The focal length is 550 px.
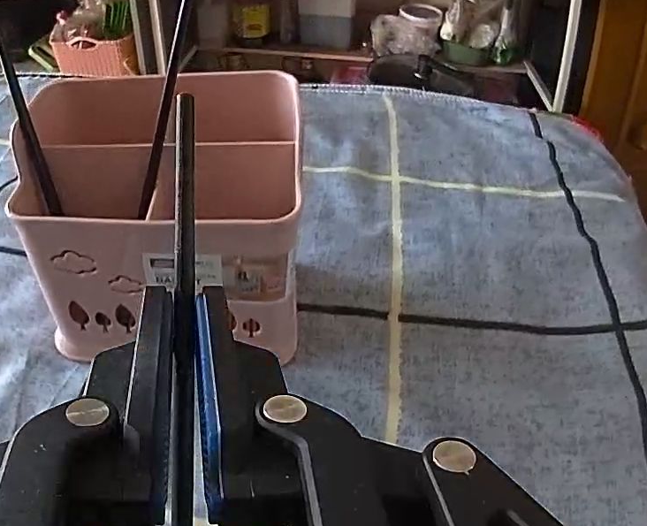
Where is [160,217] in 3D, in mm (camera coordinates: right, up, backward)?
(-84, 23, -272)

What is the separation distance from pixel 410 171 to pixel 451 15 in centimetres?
108.0

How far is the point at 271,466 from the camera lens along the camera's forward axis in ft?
0.254

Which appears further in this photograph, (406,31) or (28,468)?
(406,31)

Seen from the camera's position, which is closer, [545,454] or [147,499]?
[147,499]

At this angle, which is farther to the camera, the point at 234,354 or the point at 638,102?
the point at 638,102

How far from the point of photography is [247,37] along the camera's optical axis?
4.759ft

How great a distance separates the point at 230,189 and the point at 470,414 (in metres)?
0.182

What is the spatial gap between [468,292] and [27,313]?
0.956ft

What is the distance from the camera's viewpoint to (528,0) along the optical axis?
135.9 centimetres

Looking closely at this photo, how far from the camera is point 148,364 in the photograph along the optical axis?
91mm

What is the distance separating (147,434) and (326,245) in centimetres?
31.2

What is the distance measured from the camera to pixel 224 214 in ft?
0.941

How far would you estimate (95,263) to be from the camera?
0.252m

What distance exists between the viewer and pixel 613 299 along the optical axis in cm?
35.1

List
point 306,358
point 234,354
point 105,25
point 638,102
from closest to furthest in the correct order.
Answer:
point 234,354 < point 306,358 < point 105,25 < point 638,102

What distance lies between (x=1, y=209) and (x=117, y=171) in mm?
195

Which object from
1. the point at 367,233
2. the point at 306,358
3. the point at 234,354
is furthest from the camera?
the point at 367,233

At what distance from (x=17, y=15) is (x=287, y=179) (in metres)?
1.397

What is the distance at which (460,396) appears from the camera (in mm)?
300

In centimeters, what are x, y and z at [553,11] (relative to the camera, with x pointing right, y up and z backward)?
(67.8, 63.8, -129.8)

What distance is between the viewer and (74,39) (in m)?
1.150

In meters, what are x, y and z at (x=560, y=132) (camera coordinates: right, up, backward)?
(0.250, 0.119, -0.511)
